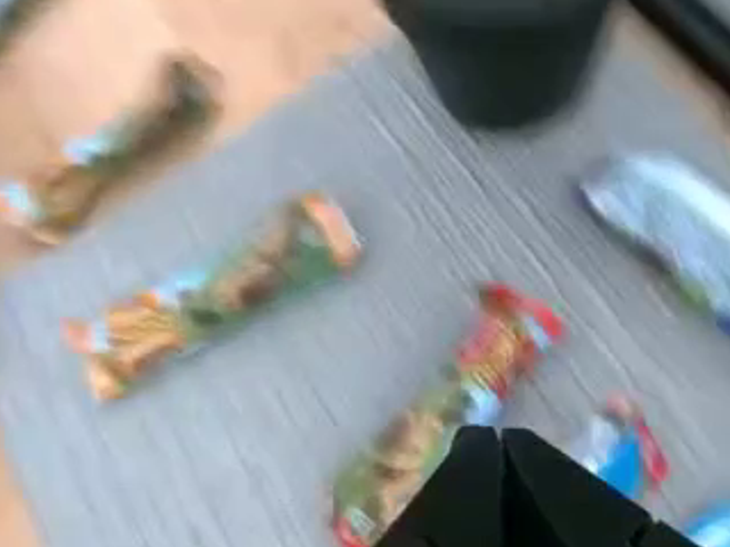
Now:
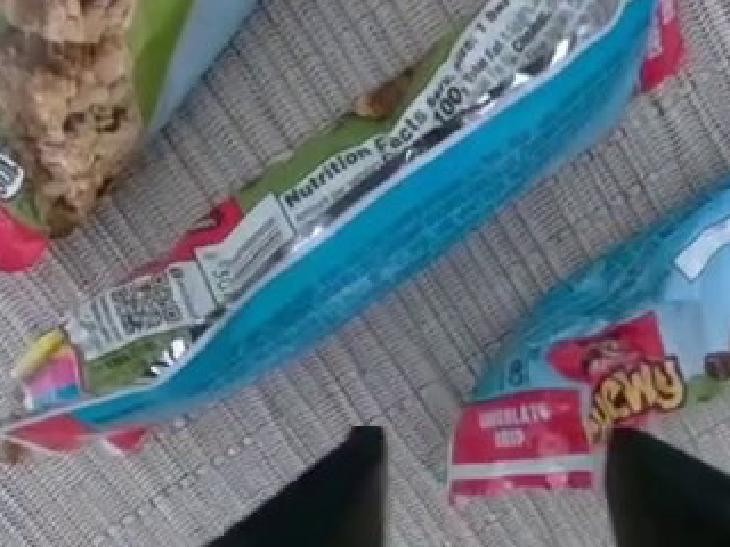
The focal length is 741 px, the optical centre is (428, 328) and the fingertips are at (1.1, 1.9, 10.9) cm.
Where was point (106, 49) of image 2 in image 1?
[412, 472]
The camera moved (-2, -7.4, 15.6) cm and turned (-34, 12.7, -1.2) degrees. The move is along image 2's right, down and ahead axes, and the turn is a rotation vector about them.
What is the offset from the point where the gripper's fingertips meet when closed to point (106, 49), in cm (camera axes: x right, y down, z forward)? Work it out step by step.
In image 1: (412, 472)
Lens distortion: small
With the camera's turn undone = (412, 472) rotated by (34, -12.7, 1.2) degrees = (234, 6)
Shift in x = 234 - 106 = 128 px
Pixels from centre = 234 - 428 = -194 px
Depth = (focal length * move right - pixels from centre * move ahead) / shift = (741 * (-2) - (-194) * 15.6) / 128 = (-1482 - (-3026.4)) / 128 = 1544.4 / 128 = 12.1 cm
Right of the camera = (x - centre x) * depth / focal length = (106 - 428) * 12.1 / 741 = -5.3 cm
Down from the camera = (y - centre y) * depth / focal length = (49 - 328) * 12.1 / 741 = -4.6 cm
Offset = (right, down, depth) - fingertips = (-5.3, -4.6, 12.1) - (1.1, 1.9, 10.9) = (-6.4, -6.5, 1.2) cm
Between the fingers? no
